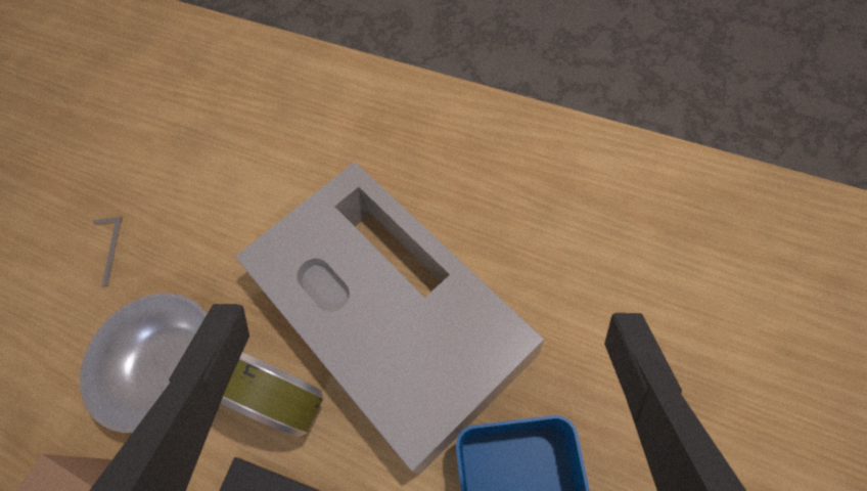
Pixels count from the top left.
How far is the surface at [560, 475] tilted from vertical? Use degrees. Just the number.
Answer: 90
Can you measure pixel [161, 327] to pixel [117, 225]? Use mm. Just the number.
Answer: 127
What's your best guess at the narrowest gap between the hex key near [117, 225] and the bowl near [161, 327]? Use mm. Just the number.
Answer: 62
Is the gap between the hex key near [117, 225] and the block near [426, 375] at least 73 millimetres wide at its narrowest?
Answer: Yes.
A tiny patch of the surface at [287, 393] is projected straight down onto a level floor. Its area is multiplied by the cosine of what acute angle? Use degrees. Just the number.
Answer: 46
